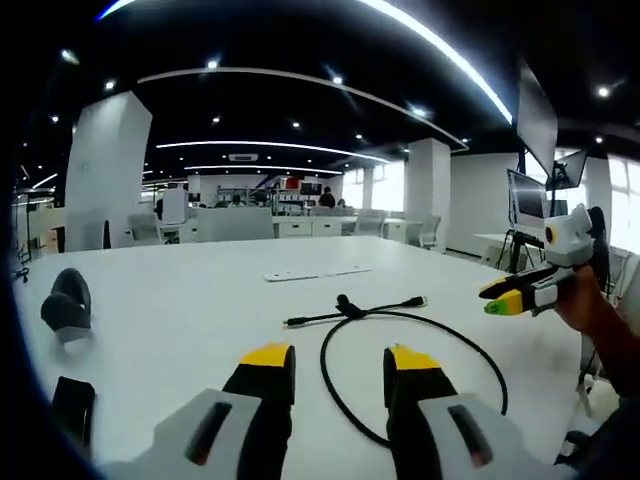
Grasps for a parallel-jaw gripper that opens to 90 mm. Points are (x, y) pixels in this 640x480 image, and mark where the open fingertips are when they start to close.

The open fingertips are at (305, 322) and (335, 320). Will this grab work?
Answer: No

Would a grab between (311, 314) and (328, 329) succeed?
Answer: Yes

